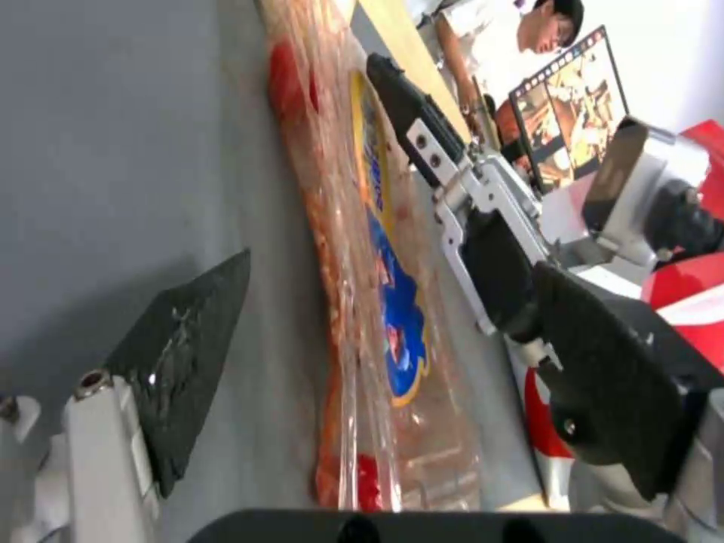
<question>Depth check: which is nearer the camera, the dark mat located at (99, 151) or the surface at (291, 427)?</question>
<answer>The dark mat located at (99, 151)</answer>
<question>Where along the depth axis is the surface at (454, 242), counting from the camera?</question>
<answer>18.7 centimeters</answer>
<question>how far away is the surface at (632, 355) from the camera in this shot</question>
<answer>8.3 centimeters</answer>
<question>Is it the surface at (517, 505) or the surface at (264, 200) that's farther from the camera?</question>
<answer>The surface at (517, 505)</answer>
<question>Which is the far one, the surface at (664, 458) or the surface at (321, 183)?</question>
<answer>The surface at (321, 183)</answer>
<question>The dark mat located at (99, 151) is how far from the surface at (454, 242)?</question>
<answer>14.9 centimeters</answer>
<question>If you measured straight from the surface at (264, 200) to the surface at (517, 505) with a ruler, what would you get?</question>
<answer>32.2 centimeters</answer>
